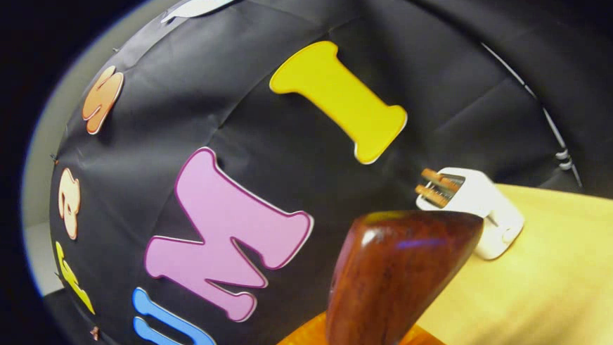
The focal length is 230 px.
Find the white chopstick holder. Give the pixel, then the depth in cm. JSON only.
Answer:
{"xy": [479, 208], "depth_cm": 29.1}

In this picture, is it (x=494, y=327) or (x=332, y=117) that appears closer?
(x=494, y=327)

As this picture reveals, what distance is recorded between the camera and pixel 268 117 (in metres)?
0.434

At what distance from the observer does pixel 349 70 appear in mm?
437

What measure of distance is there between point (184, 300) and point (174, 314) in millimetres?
77

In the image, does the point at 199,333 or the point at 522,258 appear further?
the point at 199,333

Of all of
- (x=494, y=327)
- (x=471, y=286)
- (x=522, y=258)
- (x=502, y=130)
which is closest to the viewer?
(x=494, y=327)

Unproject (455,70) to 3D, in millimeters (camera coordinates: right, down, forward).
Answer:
(324, -300, 400)

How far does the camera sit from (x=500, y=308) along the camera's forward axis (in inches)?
7.84

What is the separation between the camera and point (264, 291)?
17.28 inches

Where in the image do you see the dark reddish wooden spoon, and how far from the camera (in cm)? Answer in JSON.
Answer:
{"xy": [390, 289], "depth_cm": 4.5}

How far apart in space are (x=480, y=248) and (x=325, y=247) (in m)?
0.327

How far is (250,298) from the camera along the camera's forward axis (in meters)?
0.434

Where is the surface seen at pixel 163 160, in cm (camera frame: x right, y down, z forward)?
(-31.6, -4.6, 42.4)

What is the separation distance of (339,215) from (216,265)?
0.298m

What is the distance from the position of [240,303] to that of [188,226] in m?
0.235

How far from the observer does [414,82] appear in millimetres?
440

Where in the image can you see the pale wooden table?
(588, 281)

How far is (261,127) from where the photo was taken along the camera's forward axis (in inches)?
17.12

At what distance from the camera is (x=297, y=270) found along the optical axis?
0.448m
